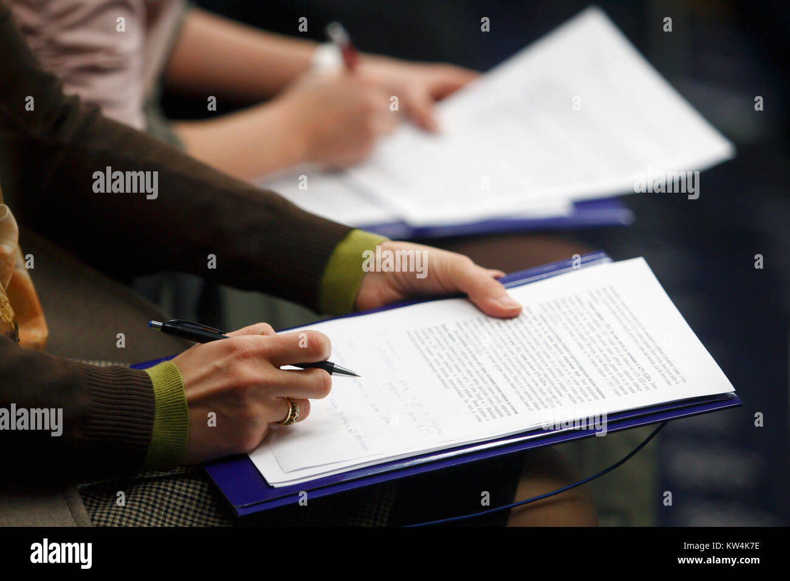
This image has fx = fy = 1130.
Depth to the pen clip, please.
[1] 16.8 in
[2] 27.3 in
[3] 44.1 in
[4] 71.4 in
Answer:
2
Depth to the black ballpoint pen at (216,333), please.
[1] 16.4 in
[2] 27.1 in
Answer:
2
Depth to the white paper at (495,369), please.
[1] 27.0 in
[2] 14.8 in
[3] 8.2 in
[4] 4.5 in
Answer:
1
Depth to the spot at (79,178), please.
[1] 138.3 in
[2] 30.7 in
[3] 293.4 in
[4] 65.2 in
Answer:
2
